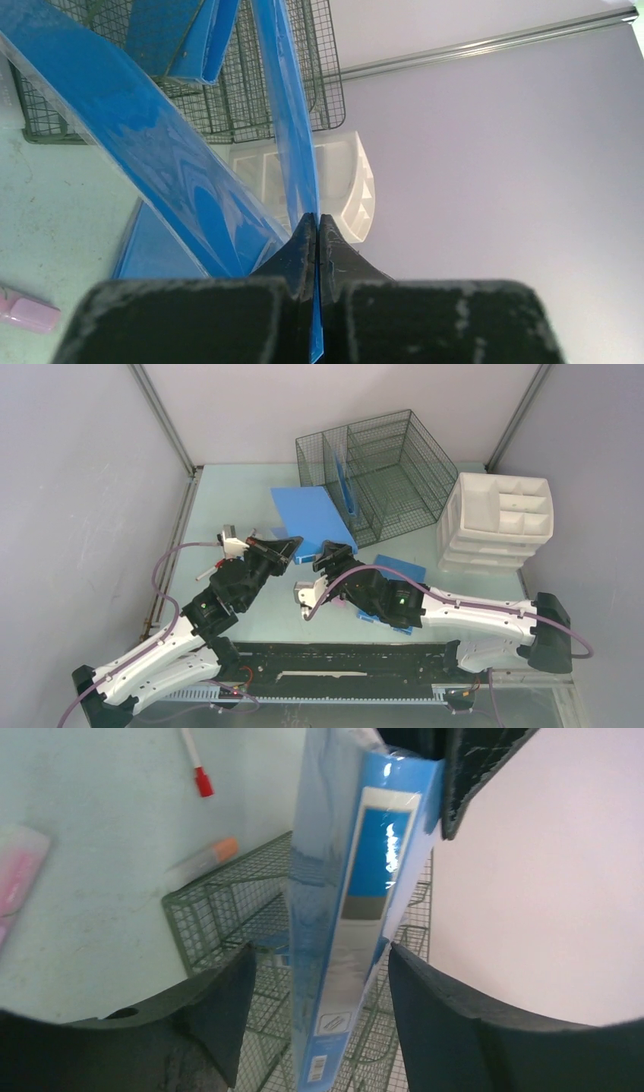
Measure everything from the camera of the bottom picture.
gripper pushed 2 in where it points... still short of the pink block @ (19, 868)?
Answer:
Yep
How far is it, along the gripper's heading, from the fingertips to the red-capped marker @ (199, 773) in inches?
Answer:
11.3 in
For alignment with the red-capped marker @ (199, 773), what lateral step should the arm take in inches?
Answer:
Left: 5.8 in
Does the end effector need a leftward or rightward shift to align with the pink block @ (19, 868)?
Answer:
Left
